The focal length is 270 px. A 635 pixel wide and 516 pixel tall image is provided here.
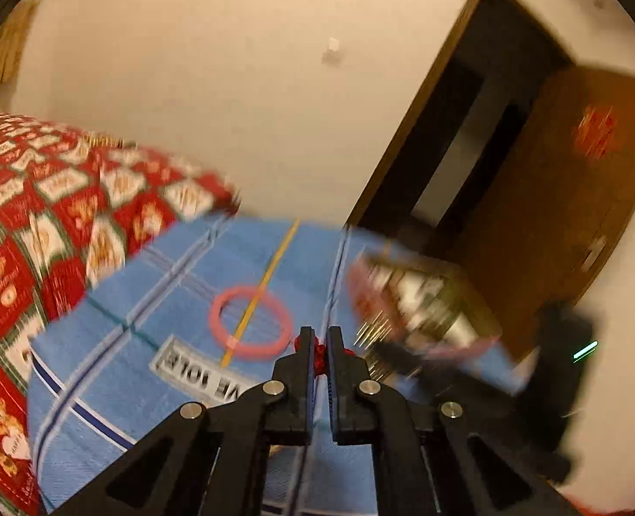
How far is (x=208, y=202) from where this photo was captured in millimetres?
393

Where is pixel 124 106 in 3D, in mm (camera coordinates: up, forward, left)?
(869, 1033, 1090)

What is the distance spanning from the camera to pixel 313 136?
121.4 centimetres

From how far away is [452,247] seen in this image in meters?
1.722

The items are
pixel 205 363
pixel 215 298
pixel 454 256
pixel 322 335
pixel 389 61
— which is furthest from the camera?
pixel 454 256

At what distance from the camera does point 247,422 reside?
6.0cm

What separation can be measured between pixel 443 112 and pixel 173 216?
3046 mm

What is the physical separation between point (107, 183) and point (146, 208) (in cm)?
7.8

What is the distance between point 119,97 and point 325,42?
116.2 centimetres

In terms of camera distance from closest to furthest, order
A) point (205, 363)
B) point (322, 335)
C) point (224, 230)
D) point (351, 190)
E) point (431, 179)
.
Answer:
point (205, 363) → point (322, 335) → point (224, 230) → point (351, 190) → point (431, 179)

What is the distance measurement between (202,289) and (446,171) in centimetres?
321.4

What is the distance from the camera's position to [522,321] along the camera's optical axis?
94.9 centimetres

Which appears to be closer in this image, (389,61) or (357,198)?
(389,61)

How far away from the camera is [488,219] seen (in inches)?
56.24

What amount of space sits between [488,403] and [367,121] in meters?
1.292

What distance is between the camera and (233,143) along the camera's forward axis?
4.019 feet

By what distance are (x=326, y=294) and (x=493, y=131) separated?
3369mm

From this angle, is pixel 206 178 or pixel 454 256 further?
pixel 454 256

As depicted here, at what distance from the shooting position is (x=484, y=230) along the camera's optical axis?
4.710ft

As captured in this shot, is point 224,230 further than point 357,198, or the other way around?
point 357,198

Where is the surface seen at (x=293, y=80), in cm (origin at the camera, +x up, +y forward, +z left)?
(83.5, 105.6, 11.3)

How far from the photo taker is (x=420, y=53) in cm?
93.8

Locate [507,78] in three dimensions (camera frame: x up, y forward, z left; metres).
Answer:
(2.157, 2.011, -2.248)
